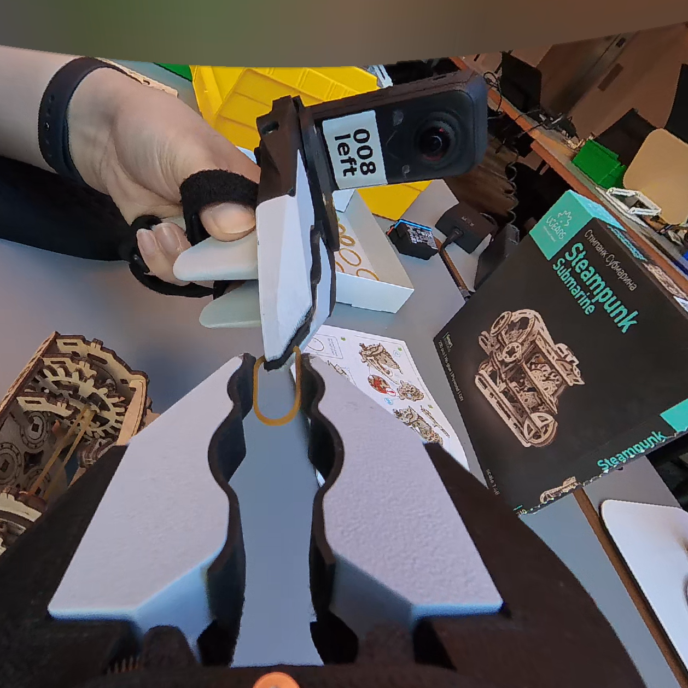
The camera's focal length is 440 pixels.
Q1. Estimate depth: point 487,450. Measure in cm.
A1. approx. 37.7 cm

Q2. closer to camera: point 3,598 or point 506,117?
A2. point 3,598

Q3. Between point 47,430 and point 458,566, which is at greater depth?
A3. point 47,430

